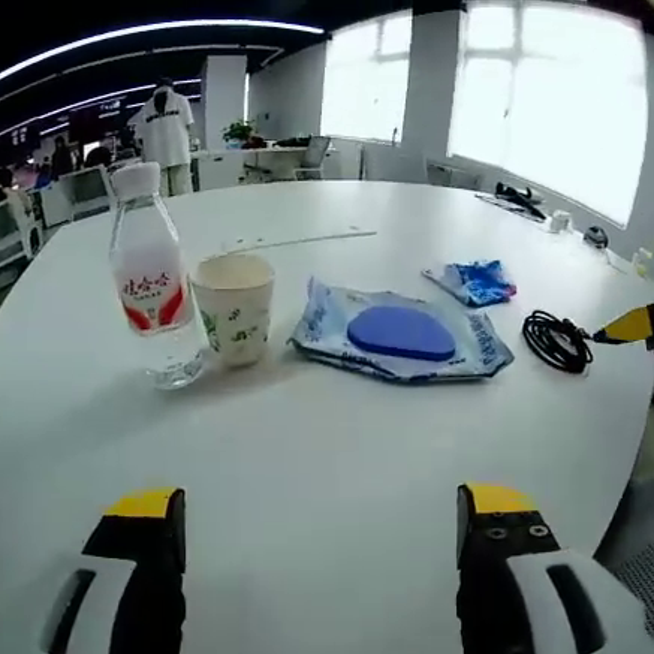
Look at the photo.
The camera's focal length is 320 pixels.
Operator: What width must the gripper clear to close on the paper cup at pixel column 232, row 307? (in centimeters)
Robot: 5.5cm
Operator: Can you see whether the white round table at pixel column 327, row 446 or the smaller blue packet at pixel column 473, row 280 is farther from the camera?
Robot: The smaller blue packet
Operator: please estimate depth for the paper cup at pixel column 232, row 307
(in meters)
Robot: 0.228m
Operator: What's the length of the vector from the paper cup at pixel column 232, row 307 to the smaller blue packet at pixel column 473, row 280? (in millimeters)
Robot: 360mm
